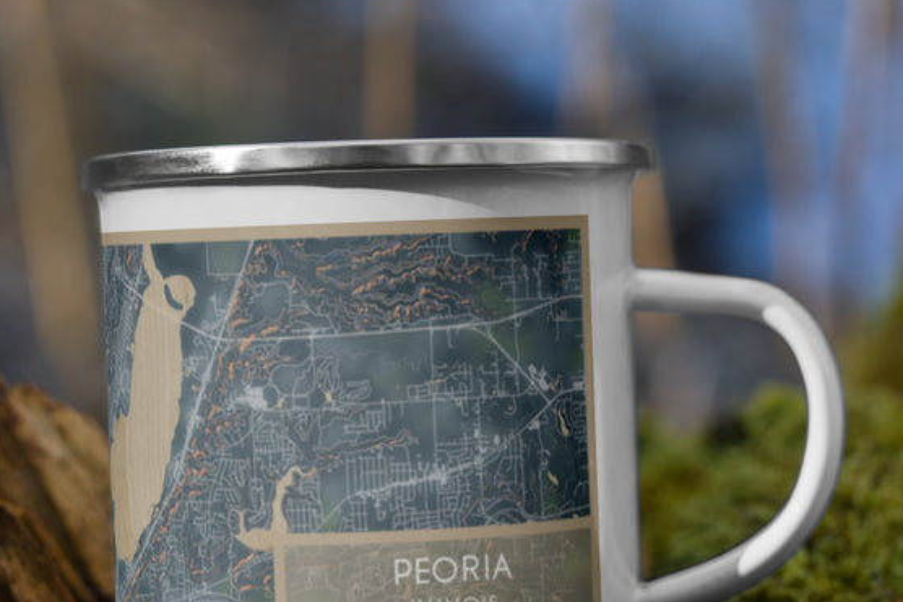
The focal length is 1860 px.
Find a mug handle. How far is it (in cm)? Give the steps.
Location: (814, 451)
Endpoints: (749, 588), (756, 283)
Size in the image = sqrt((756 - 749)^2 + (588 - 283)^2) = 305 px
Actual size: about 4.8 cm
Depth = focal length * actual size / size in the image = 1860 * 4.8 / 305 = 29.3 cm
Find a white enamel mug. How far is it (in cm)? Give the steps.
Location: (403, 412)
Endpoints: (111, 348), (819, 516)
Size in the image = sqrt((819 - 111)^2 + (516 - 348)^2) = 728 px
Actual size: about 10.7 cm
Depth = focal length * actual size / size in the image = 1860 * 10.7 / 728 = 27.3 cm
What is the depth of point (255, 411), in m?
0.271
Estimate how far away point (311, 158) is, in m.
0.263
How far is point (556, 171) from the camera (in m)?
0.276
